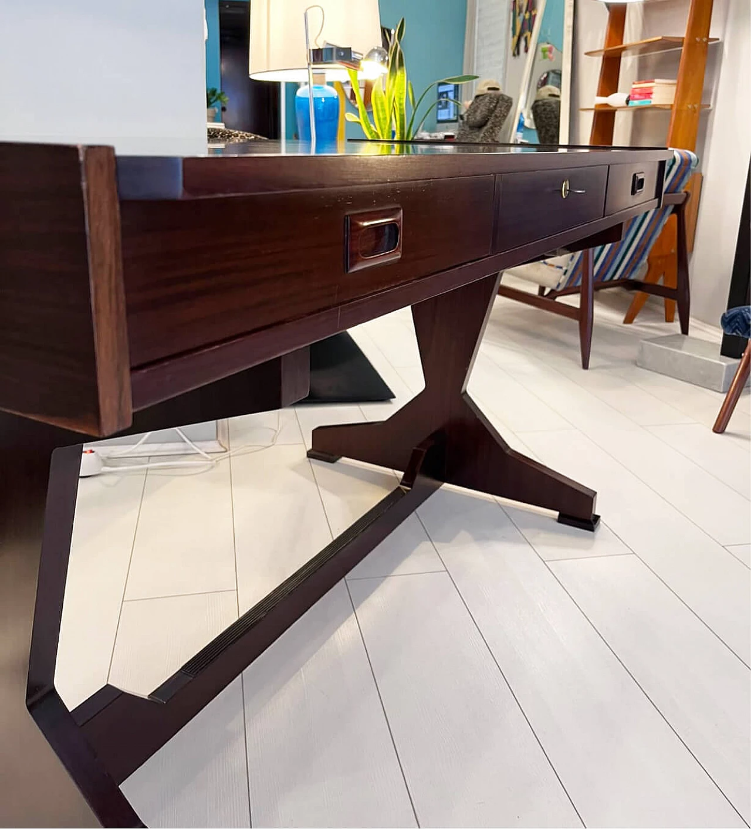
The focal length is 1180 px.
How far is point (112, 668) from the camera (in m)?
2.37
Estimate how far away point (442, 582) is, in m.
2.68
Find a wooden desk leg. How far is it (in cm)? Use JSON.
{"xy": [457, 418], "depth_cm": 302.6}
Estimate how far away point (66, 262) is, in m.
1.50
